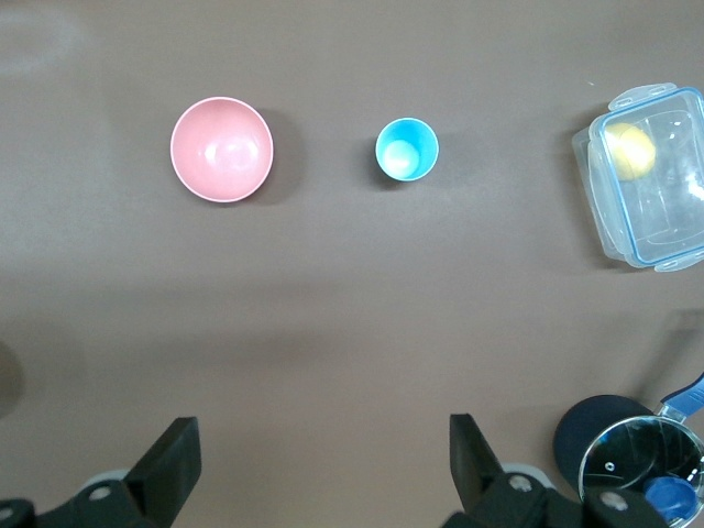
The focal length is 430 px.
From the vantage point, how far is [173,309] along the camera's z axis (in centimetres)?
62.6

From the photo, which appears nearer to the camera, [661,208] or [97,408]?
[661,208]

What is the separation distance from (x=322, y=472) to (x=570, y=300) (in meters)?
0.449

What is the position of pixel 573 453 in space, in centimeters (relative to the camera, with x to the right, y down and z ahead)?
(29.9, 25.7, 57.7)

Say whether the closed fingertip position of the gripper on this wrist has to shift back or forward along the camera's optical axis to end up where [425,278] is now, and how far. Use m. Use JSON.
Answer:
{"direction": "forward", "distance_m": 0.452}

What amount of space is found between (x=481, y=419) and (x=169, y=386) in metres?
0.470

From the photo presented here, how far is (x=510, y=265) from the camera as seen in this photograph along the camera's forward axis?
2.009 ft

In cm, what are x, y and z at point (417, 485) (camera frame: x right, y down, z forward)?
(9.5, 33.5, 64.5)

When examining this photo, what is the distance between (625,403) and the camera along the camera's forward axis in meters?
0.603

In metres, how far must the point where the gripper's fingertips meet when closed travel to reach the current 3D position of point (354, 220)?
0.464

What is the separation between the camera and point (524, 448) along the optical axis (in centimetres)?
63.7

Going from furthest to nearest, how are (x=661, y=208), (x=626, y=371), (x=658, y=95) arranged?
1. (x=626, y=371)
2. (x=661, y=208)
3. (x=658, y=95)

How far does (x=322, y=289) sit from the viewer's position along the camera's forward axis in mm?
620

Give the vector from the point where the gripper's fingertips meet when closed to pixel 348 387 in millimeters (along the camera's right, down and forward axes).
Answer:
(1, 121, 469)

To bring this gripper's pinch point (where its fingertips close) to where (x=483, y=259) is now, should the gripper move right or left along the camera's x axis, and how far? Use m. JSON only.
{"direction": "right", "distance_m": 0.196}

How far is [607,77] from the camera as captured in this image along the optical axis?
0.586 meters

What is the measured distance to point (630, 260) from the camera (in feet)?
1.852

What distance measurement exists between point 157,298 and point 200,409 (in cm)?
17.9

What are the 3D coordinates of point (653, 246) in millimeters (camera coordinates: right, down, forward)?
(412, -26, 581)

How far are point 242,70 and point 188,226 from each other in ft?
0.762

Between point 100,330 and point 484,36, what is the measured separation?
0.697 meters

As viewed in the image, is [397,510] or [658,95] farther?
[397,510]

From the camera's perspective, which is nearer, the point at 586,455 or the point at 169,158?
the point at 586,455

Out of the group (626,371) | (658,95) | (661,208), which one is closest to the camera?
(658,95)

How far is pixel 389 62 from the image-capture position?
589mm

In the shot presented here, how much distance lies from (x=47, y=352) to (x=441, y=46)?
2.390 ft

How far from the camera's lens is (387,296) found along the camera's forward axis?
0.619 m
